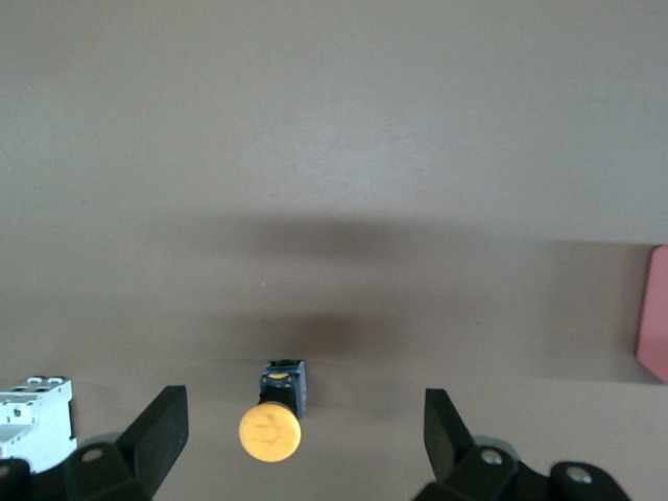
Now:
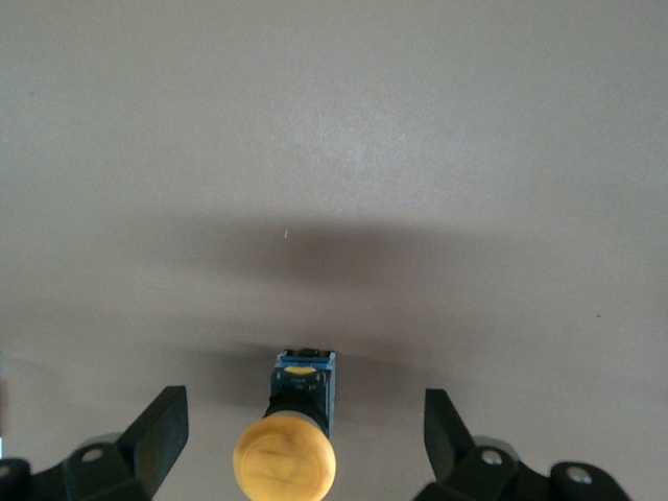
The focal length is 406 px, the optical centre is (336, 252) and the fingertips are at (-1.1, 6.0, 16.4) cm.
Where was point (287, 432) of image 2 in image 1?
[269, 413]
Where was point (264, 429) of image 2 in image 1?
[256, 412]
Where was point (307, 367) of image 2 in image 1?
[283, 373]
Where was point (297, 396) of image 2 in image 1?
[277, 392]
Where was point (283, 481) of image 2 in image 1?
[269, 442]
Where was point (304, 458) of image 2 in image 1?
[281, 428]
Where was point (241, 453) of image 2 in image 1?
[243, 428]
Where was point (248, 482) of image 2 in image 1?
[249, 445]
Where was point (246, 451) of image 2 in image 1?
[246, 426]
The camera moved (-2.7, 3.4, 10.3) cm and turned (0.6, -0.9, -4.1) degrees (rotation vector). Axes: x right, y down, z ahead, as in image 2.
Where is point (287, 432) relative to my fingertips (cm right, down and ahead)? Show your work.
In image 1: (269, 413)
Lens distortion: small
Without the rotation = (269, 413) rotated by (-0.6, 0.9, 4.1) degrees = (264, 413)
Parallax in x = 264 − 287 = -23 px
Pixels from centre = 264 − 336 = -72 px
Depth = (focal length × move right − pixels from centre × move ahead) ÷ parallax = (406 × (-2.7) − (-72) × 10.3) ÷ (-23) = (-1096.2 − (-741.6)) ÷ (-23) = -354.6 ÷ (-23) = 15.4 cm
Right of the camera = (x − centre x) × depth ÷ focal length = (287 − 336) × 15.4 ÷ 406 = -1.9 cm
Down from the camera = (y − centre y) × depth ÷ focal length = (432 − 252) × 15.4 ÷ 406 = 6.8 cm
Offset = (right, down, depth) − fingertips = (-1.9, 6.8, 15.4) − (-1.1, 6.0, 16.4) = (-0.8, 0.8, -1.0) cm
Between the fingers? yes
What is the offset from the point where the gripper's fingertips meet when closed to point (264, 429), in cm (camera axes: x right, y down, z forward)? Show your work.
In image 1: (256, 412)
Lens distortion: small, but the point shifts too little to triangulate reliably
Depth ≈ 14.7 cm
Right of the camera = (x − centre x) × depth ÷ focal length = (264 − 336) × 14.7 ÷ 406 = -2.6 cm
Down from the camera = (y − centre y) × depth ÷ focal length = (429 − 252) × 14.7 ÷ 406 = 6.4 cm
Offset = (right, down, depth) − fingertips = (-2.6, 6.4, 14.7) − (-1.1, 6.0, 16.4) = (-1.5, 0.4, -1.7) cm
Between the fingers? yes
